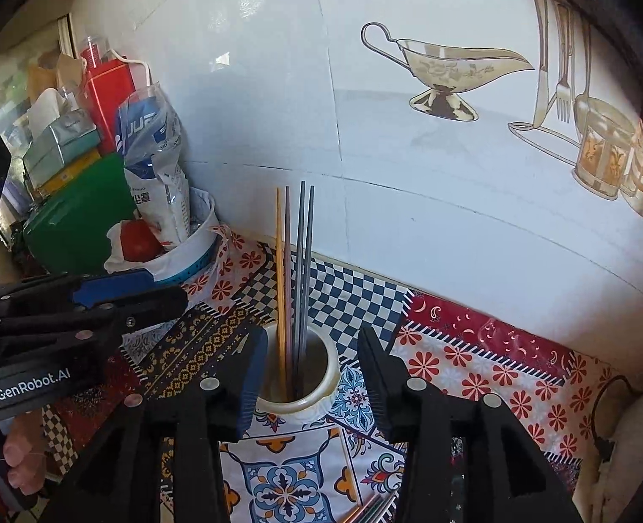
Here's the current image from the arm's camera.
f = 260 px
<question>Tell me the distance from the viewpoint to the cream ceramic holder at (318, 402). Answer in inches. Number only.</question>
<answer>7.5</answer>
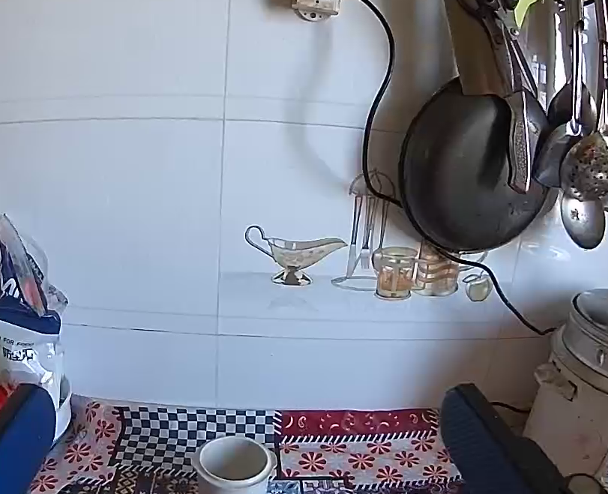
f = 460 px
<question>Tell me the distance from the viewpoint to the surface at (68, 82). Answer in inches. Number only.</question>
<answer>20.3</answer>
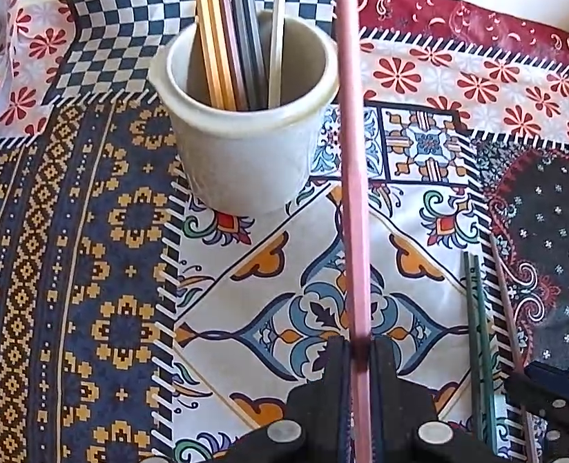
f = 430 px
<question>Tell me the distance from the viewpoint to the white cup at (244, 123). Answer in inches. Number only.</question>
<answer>7.1</answer>
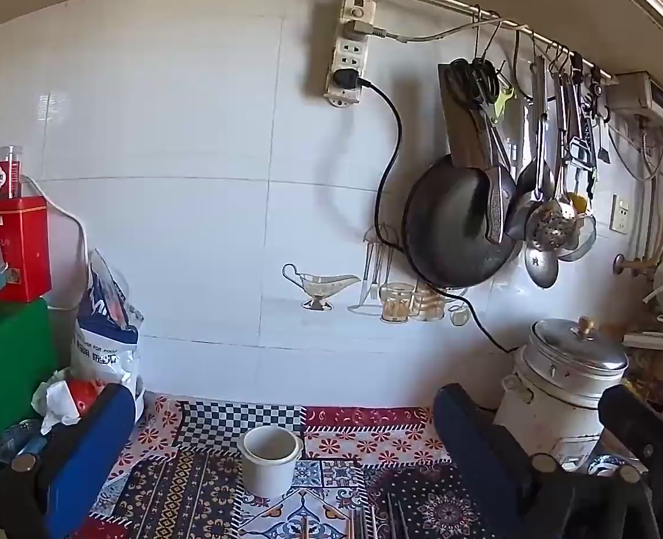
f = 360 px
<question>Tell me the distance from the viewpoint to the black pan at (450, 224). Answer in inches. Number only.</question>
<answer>21.3</answer>
